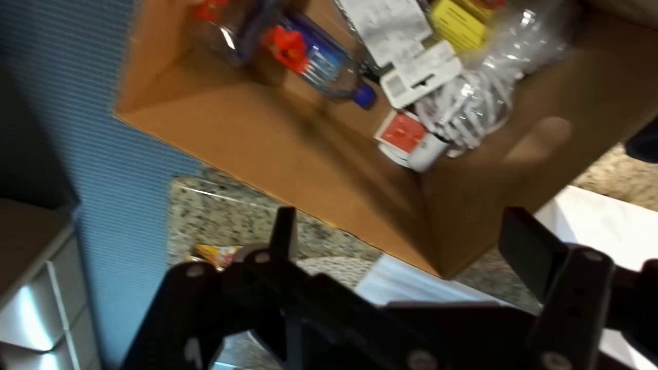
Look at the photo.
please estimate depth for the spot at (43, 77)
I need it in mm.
1434 millimeters
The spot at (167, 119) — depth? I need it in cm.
36.9 centimeters
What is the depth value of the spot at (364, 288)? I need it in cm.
72.3 centimeters
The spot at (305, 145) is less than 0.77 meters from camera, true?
yes
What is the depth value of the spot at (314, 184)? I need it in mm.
433 millimeters
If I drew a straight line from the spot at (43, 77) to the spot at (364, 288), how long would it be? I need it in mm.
1487 millimeters
